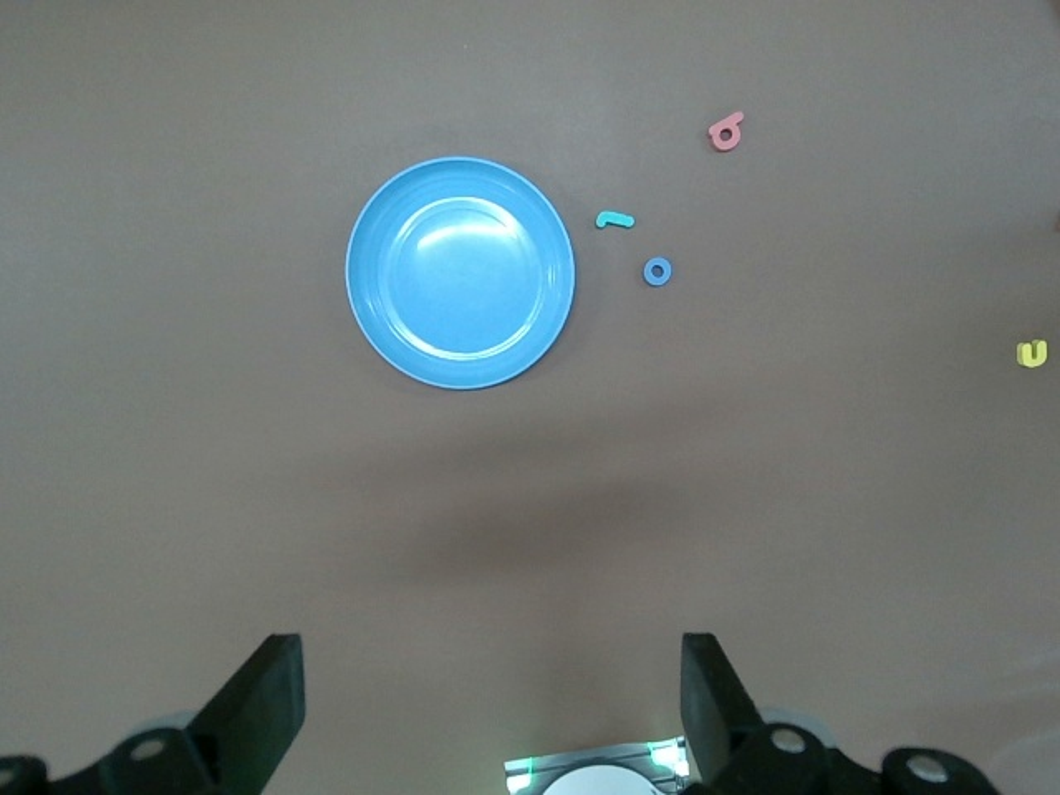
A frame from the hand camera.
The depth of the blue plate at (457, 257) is 0.569 m.
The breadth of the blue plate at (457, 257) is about 0.197 m.
